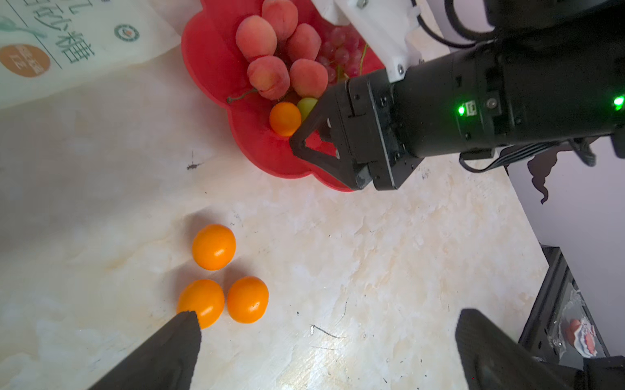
Tell me how far into the scene the white printed pouch near (16, 24) sits, measured from the camera. Answer in centimeters. Return JSON.
Answer: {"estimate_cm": 19.7}
Estimate the distance between the camera and pixel (321, 279). Answer in centimeters. Return JSON.
Answer: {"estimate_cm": 28.7}
How far are pixel (598, 227) and the white printed pouch near (16, 24) from each other in centimeters? Return JSON.
Answer: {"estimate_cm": 88.1}
Pixel (280, 267) vs pixel (381, 97): is the first one nearer the camera? Return JSON.
Answer: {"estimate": false}
Say the depth of pixel (598, 227). Answer in centimeters. Return JSON.
Answer: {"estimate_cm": 53.3}
